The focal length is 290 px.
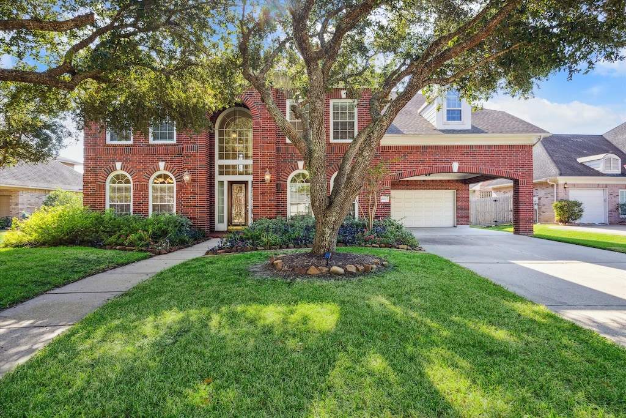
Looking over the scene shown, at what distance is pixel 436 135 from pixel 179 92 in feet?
29.3

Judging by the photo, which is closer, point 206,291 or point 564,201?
point 206,291

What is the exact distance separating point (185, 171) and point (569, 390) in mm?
11395

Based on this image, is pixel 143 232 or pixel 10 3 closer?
pixel 10 3

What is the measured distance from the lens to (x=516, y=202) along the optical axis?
11828 mm

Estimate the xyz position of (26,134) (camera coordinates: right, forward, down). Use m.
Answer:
(-7.07, 7.24, -1.84)

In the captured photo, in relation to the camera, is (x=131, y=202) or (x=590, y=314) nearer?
(x=590, y=314)

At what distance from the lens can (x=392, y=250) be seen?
7453 mm

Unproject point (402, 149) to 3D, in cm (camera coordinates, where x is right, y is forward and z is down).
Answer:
(349, 1144, -231)

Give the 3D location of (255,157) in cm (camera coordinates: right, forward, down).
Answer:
(-212, 1086, -190)

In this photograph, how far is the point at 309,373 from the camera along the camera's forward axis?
2219 mm

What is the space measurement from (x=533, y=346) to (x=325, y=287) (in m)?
2.44

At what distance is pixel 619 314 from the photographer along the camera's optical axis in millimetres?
3480

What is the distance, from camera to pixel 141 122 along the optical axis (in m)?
6.82

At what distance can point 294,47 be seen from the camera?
24.5 feet

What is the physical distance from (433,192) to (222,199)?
1094cm

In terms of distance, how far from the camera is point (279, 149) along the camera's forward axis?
1106 centimetres

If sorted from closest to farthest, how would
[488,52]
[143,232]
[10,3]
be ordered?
1. [10,3]
2. [488,52]
3. [143,232]

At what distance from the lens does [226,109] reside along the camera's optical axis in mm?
11812

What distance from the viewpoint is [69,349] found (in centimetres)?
258

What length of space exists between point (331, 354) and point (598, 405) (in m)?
1.79

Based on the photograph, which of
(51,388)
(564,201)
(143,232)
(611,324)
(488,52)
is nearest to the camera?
(51,388)

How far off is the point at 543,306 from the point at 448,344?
1.95m
